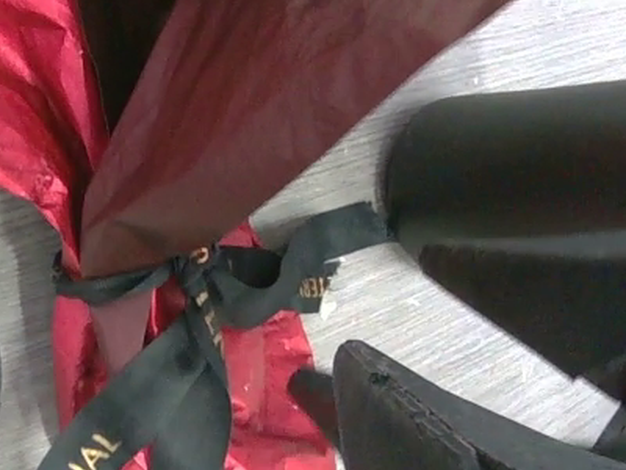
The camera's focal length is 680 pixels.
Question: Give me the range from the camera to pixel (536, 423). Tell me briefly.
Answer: Along the camera's viewing axis, pixel (536, 423) is 489 mm out.

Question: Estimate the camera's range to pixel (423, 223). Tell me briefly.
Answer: The camera is separated from pixel (423, 223) by 363 mm.

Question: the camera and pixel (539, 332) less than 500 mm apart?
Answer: yes

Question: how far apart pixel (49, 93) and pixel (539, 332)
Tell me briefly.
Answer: The real-world distance between pixel (49, 93) and pixel (539, 332) is approximately 175 mm.

